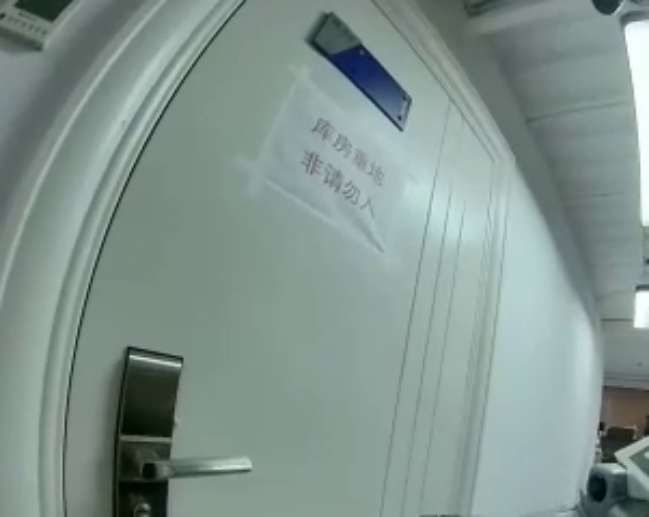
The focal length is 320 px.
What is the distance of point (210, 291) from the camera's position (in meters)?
0.470

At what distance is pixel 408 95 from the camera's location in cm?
81.4

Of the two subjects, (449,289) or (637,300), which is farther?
(637,300)

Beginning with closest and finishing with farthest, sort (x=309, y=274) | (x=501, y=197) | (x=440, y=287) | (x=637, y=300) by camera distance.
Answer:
(x=309, y=274) → (x=440, y=287) → (x=501, y=197) → (x=637, y=300)

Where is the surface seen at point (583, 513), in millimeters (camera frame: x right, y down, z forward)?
(151, 152, 113)

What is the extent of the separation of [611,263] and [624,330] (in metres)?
1.060

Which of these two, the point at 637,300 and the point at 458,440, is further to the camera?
the point at 637,300

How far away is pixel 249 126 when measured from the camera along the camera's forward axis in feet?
1.781

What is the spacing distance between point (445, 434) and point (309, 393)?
0.456 metres

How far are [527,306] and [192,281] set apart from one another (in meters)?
1.311

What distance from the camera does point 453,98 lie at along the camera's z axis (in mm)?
976

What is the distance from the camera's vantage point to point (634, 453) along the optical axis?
0.360 ft

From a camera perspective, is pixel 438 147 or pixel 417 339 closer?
pixel 417 339

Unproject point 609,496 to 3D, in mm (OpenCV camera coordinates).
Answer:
(152, 126, 99)

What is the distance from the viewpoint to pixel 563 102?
4.250 ft

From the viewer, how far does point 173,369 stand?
410 mm

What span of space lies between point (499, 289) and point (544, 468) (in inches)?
49.23

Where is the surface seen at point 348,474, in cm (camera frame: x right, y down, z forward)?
(2.2, 40.2, 53.1)

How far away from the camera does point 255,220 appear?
1.737 ft

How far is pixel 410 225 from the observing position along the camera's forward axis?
75.9cm

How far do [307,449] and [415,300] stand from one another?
40.5 cm

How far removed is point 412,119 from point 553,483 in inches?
85.07

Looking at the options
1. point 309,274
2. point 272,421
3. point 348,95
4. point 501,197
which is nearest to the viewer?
point 272,421
